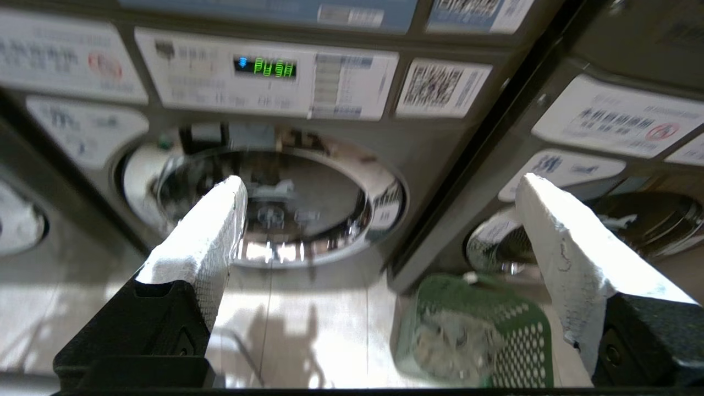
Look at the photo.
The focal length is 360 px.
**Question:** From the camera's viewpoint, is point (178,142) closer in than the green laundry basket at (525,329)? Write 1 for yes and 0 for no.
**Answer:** 1

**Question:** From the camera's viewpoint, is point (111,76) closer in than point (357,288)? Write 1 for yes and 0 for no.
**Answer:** 1

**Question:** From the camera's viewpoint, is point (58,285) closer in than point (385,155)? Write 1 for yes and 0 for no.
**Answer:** 0

